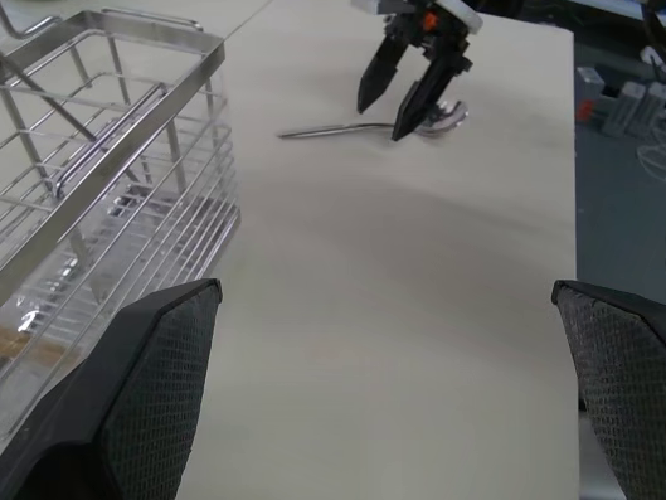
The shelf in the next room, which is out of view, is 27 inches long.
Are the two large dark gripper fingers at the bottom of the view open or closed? Open
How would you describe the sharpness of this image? Slightly soft and blurry
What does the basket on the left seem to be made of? It seems to be made of metal wire.
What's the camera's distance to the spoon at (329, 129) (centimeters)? roughly 44.8 cm
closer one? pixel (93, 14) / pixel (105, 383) pixel (105, 383)
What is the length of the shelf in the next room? 27 inches
